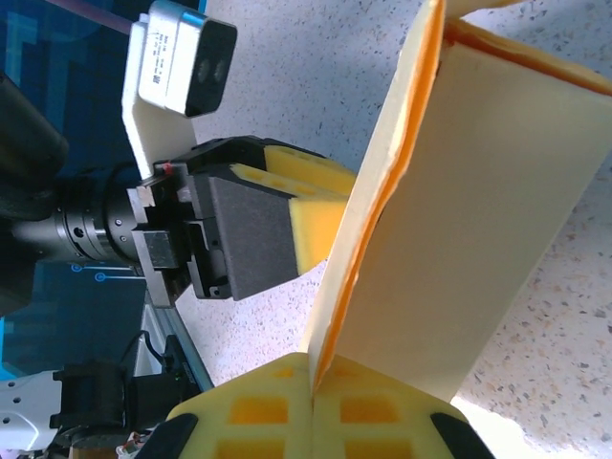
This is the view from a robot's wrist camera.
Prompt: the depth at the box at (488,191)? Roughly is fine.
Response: 105 millimeters

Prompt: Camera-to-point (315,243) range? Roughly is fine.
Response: 158 millimeters

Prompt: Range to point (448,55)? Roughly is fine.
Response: 87 millimeters

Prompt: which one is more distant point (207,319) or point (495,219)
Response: point (207,319)

